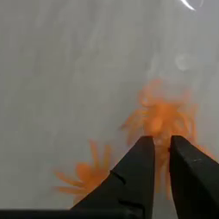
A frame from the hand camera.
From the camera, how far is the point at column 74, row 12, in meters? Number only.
0.144
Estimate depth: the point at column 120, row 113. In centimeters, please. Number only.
11.9
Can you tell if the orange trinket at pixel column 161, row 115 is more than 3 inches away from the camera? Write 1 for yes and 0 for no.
1
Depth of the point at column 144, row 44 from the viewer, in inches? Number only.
5.2
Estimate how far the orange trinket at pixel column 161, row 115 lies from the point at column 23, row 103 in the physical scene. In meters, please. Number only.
0.063
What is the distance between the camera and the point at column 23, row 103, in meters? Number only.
0.133
